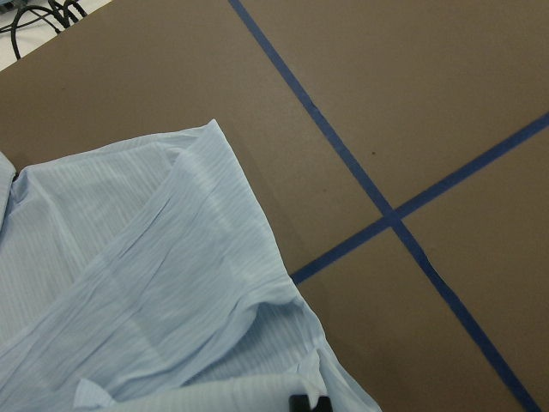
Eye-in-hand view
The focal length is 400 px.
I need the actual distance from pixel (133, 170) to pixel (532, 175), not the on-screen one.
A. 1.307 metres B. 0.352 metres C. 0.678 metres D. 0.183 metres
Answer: B. 0.352 metres
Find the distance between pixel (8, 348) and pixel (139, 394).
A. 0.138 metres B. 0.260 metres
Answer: A. 0.138 metres
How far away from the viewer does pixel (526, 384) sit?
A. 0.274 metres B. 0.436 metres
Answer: A. 0.274 metres
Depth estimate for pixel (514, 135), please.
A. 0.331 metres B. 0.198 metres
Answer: A. 0.331 metres
